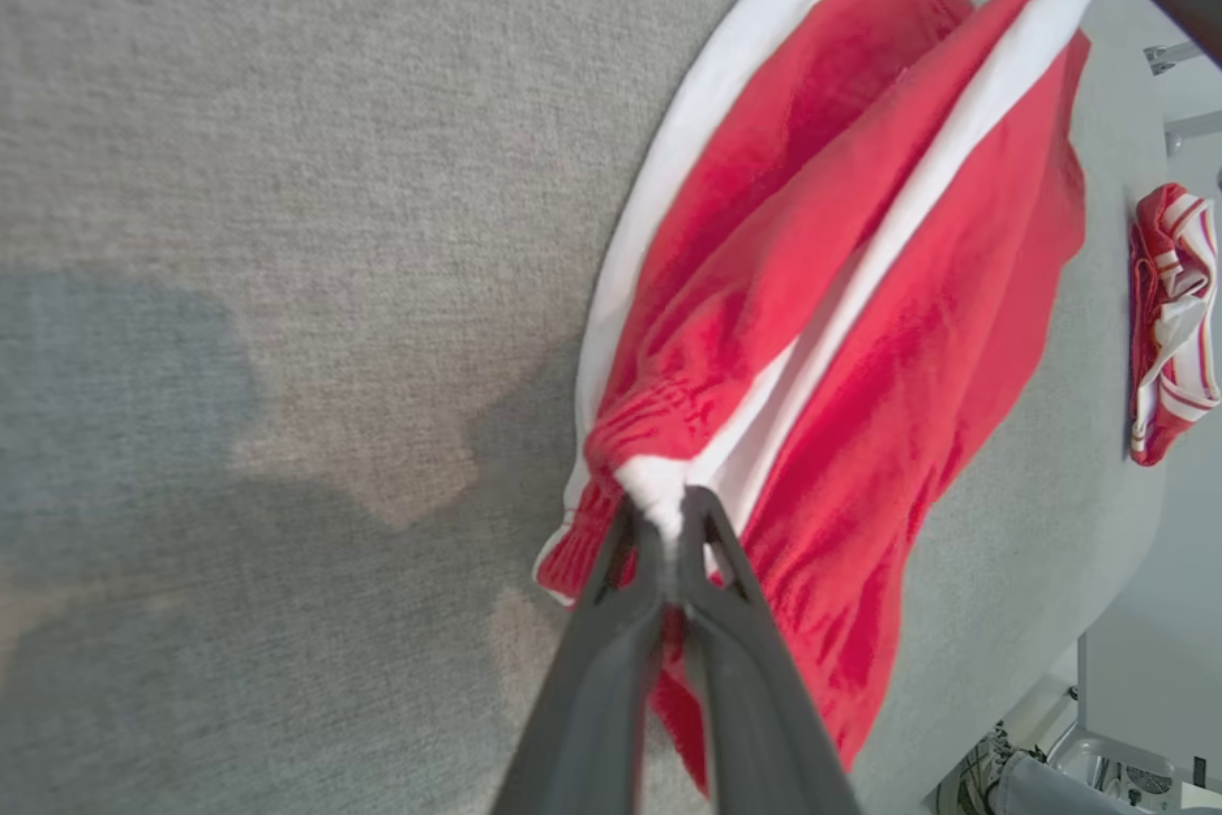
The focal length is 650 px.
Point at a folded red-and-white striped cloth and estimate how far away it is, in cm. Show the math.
Position in the image: (1175, 318)
Edge pixels: (1174, 184), (1174, 442)
Size in pixels = 442 − 184 = 258 px
Physical size ≈ 18.3 cm
Depth = focal length × physical size ÷ size in pixels = 650 × 18.3 ÷ 258 = 46.1 cm
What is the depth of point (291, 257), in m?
0.121
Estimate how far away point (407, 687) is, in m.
0.138
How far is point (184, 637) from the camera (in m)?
0.113
